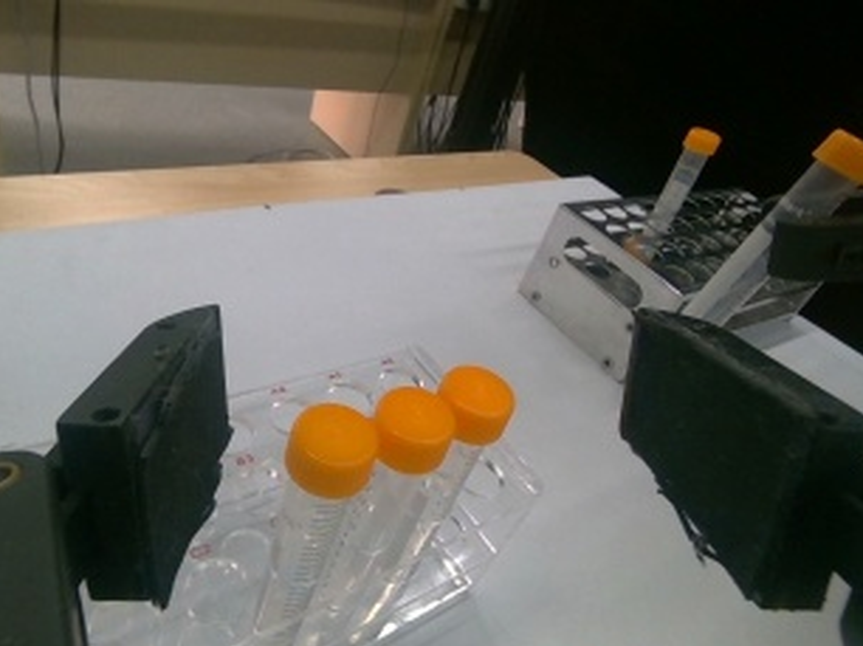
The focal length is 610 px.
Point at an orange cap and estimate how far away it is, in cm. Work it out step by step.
Location: (331, 435)
Edges: (316, 495), (346, 407)
Size in the image = √((346 - 316)² + (495 - 407)²) = 93 px
Actual size ≈ 2.2 cm
Distance = focal length · actual size / size in the image = 610 · 2.2 / 93 = 14.4 cm
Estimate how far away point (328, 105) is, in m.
2.343
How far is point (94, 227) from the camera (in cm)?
38.5
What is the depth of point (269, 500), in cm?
18.5
